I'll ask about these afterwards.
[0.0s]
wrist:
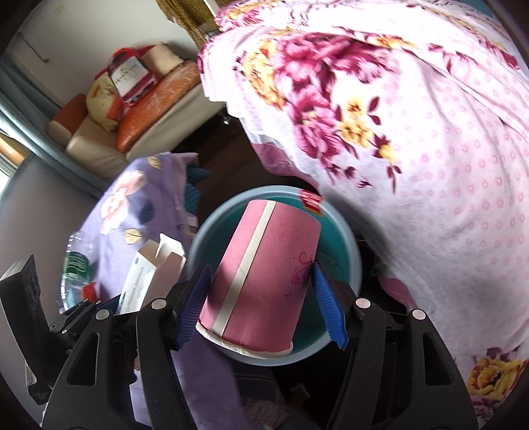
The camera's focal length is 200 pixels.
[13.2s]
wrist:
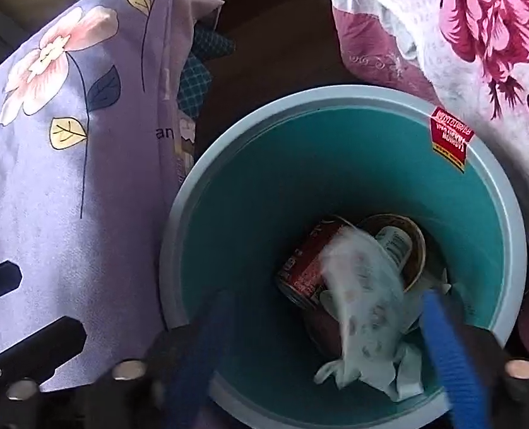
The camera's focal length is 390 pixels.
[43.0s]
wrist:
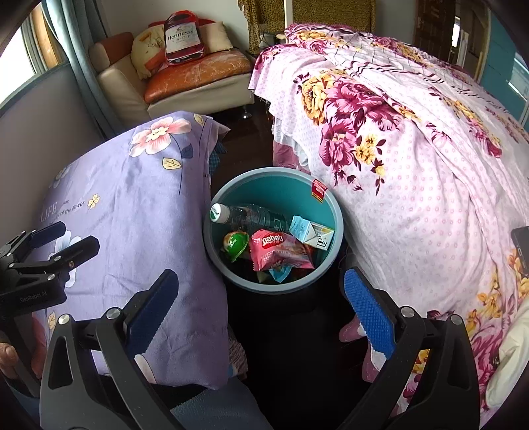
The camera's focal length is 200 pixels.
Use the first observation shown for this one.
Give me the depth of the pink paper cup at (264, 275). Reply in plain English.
The camera is 10.1 cm from the pink paper cup at (264, 275).
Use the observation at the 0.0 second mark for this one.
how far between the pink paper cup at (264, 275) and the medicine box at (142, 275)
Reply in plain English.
I get 13.2 cm.
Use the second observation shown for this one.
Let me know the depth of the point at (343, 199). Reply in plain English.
38.3 cm.
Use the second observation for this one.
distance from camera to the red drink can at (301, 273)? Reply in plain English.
It's 37.6 cm away.
